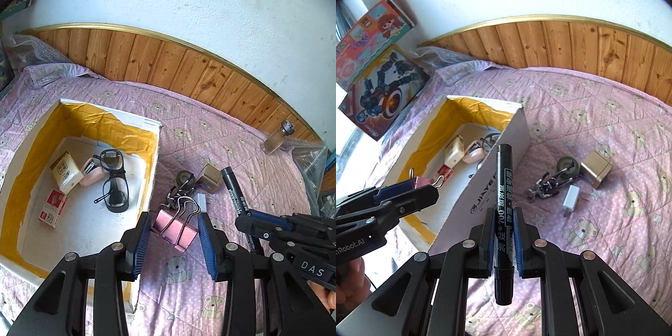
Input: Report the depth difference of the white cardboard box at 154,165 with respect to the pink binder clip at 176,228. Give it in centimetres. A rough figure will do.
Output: Measured from the camera, the white cardboard box at 154,165 sits behind the pink binder clip at 176,228 by 11 centimetres.
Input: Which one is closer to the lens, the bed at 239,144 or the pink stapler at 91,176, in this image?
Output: Looking at the bed at 239,144 and the pink stapler at 91,176, the camera sits closer to the pink stapler.
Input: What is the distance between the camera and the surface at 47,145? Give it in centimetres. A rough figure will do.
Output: Relative to the camera, the surface at 47,145 sits at a depth of 26 centimetres.
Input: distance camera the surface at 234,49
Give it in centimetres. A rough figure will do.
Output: The surface at 234,49 appears at a camera distance of 41 centimetres.
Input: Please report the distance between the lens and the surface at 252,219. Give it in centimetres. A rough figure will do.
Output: In camera coordinates, the surface at 252,219 has a depth of 13 centimetres.
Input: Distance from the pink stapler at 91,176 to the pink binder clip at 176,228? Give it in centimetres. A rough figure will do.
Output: The vector from the pink binder clip at 176,228 to the pink stapler at 91,176 has a length of 23 centimetres.
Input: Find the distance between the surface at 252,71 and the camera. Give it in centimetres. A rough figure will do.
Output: Relative to the camera, the surface at 252,71 sits at a depth of 46 centimetres.
